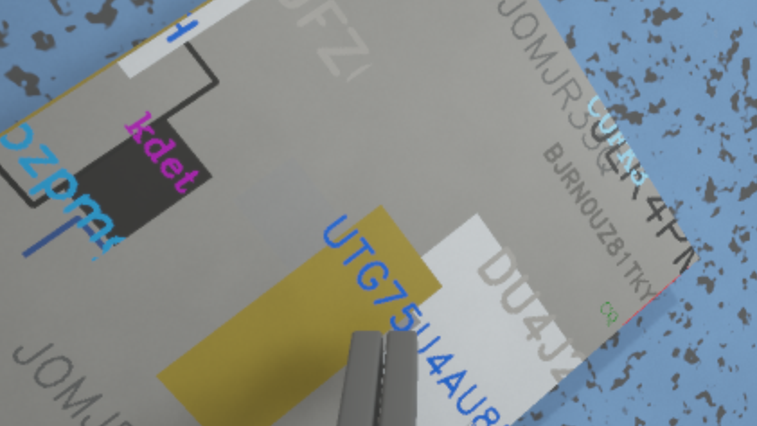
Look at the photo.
Input: Does the hand's line of travel pass the spot at pixel x=432, y=141 at a distance of 21 millimetres or less?
Output: No
Input: L/R offset to the book from the tips? I need it in millimetres. Use a full sentence.
Output: Lining my fingers up with the book takes a sideways move of 31 millimetres left.
Input: How far away from the fingertips is the spot at pixel x=20, y=11? I need it in millimetres. Use a full sentence.
Output: The separation between the fingertips and the spot at pixel x=20, y=11 measures 105 millimetres.
Input: How far in front of the tool tip does the book sit along the tool axis, ignoring sideways offset? I need it in millimetres. Use a full sentence.
Output: The book lies ahead of the gripper tips, along the gripper axis, by 10 millimetres.
Input: distance from camera to the spot at pixel x=432, y=141? I need it in millimetres. Use a full sentence.
Output: The z-distance from the camera to the spot at pixel x=432, y=141 is 130 millimetres.
